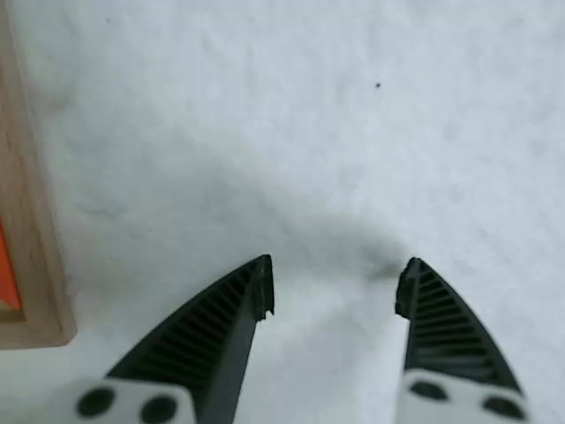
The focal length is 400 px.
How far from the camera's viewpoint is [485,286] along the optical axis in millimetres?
125

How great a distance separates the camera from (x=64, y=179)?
0.113m

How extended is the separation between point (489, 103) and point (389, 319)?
70 millimetres

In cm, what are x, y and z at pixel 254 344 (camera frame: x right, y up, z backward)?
(-1.2, -4.3, -12.9)

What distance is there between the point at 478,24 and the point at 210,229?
0.091 m

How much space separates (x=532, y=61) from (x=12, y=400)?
7.63 inches

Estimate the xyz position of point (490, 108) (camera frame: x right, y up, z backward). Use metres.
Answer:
(0.054, 0.028, -0.109)

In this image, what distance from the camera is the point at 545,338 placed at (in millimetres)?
131

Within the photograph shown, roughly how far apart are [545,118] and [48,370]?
171 millimetres

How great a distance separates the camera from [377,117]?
0.109 metres

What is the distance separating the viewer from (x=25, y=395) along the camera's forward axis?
135 mm

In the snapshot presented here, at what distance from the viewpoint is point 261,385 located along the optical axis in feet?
0.445

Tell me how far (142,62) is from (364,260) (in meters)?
0.083

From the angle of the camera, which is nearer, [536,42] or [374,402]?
[536,42]

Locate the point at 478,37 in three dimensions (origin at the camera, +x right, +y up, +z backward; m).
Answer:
(0.049, 0.045, -0.103)

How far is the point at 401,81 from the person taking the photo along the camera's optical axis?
10.7cm

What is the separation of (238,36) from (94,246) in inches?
2.90

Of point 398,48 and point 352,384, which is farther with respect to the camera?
point 352,384

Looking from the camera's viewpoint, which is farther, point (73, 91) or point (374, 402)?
point (374, 402)

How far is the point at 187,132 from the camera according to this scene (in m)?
0.110

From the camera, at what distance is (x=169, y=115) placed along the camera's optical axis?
0.109 meters
